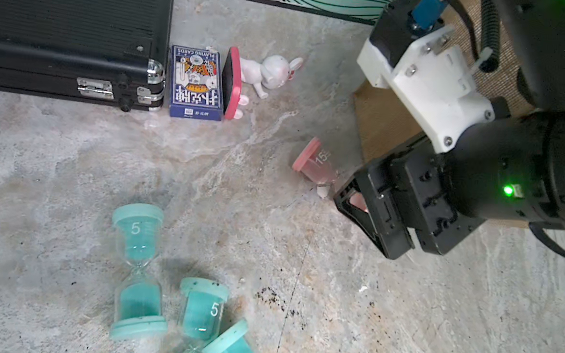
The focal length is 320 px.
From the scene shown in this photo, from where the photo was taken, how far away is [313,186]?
0.39 metres

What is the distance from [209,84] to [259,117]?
2.81 inches

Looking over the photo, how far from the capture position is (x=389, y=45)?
22.0 cm

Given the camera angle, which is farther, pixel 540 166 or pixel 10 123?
pixel 10 123

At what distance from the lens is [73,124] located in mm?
325

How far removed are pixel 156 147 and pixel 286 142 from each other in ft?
0.51

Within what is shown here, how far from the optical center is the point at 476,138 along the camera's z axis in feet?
0.66

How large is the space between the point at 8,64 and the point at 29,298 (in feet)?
0.65

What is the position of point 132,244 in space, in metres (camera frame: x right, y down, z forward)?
(-0.128, 0.054, 0.264)

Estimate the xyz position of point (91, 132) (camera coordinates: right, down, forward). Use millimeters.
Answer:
(-201, -43, 327)

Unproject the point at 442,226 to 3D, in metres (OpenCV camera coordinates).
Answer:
(0.100, 0.030, 0.210)

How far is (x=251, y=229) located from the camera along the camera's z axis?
1.108ft

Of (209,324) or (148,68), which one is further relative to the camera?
(148,68)

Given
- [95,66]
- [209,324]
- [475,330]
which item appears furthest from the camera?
[475,330]

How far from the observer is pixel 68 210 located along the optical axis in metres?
0.29

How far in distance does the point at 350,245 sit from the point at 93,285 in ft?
0.86

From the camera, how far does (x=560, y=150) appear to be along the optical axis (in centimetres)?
15.8

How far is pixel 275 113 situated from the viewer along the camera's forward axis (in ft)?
1.38

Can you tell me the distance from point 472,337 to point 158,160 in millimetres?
389

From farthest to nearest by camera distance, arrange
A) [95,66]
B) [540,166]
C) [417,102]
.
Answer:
[95,66]
[417,102]
[540,166]

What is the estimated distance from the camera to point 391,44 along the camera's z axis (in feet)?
0.72

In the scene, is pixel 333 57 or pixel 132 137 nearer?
pixel 132 137

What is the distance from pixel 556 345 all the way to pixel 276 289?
0.35 meters
